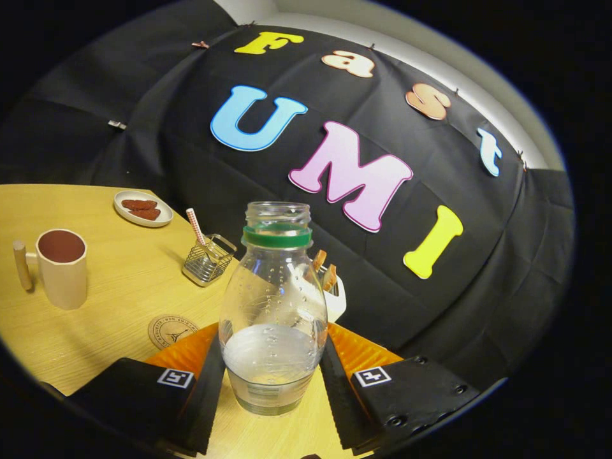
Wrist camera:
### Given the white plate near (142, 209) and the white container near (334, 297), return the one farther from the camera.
the white plate

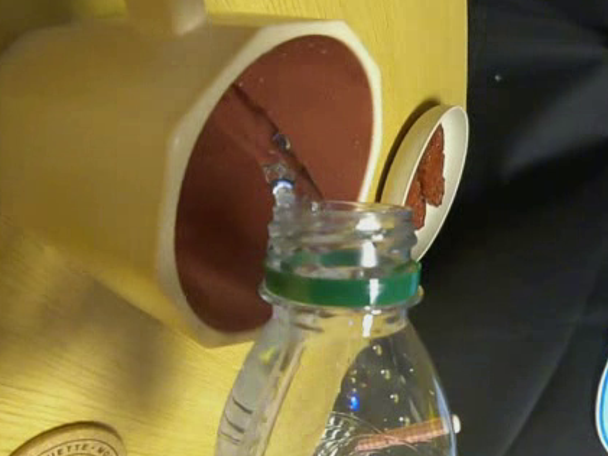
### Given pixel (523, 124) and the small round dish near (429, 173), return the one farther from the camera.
pixel (523, 124)

